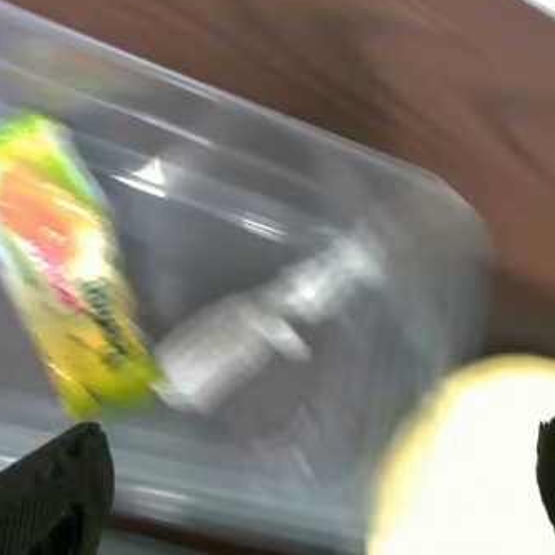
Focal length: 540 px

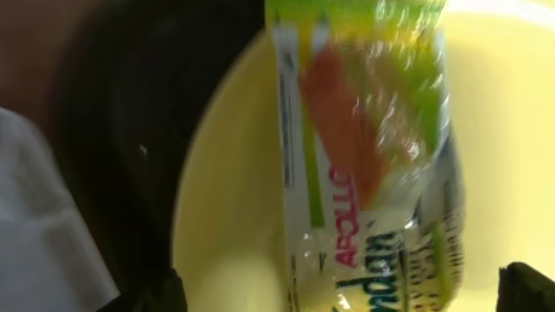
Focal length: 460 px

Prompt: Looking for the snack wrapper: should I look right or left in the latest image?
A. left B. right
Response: B.

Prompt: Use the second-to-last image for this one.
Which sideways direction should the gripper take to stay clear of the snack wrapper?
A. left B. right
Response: B.

